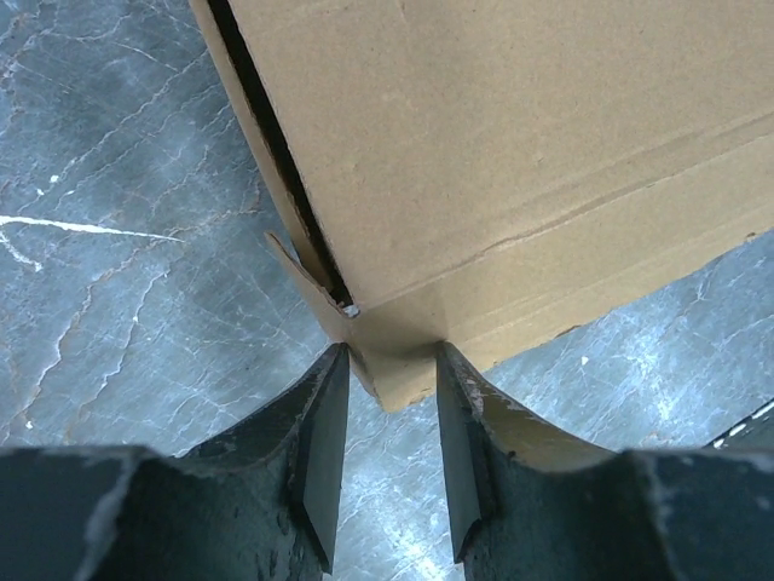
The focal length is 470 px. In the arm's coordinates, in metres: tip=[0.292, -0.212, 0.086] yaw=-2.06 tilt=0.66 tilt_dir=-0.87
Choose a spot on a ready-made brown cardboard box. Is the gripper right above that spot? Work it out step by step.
Ready-made brown cardboard box: at (490, 172)
Going straight down, the gripper lands at: (386, 350)
Offset right in the image ≈ 0.026 m
Offset up in the image ≈ 0.055 m
Image right, in the arm's axes = (cos(yaw), sin(yaw)) = (cos(-2.06), sin(-2.06)) = (-0.470, -0.883)
Image up, in the arm's axes = (-sin(yaw), cos(yaw)) = (0.883, -0.470)
Move = offset right · image right + offset up · image up = 0.026 · (-0.470, -0.883) + 0.055 · (0.883, -0.470) = (0.036, -0.049) m
Goal = tip + move = (0.292, -0.212) + (0.036, -0.049) = (0.328, -0.261) m
Length of the move = √(0.036² + (-0.049)²) = 0.061 m
Lined up (within 0.02 m)? 0.061 ≥ 0.02, so no
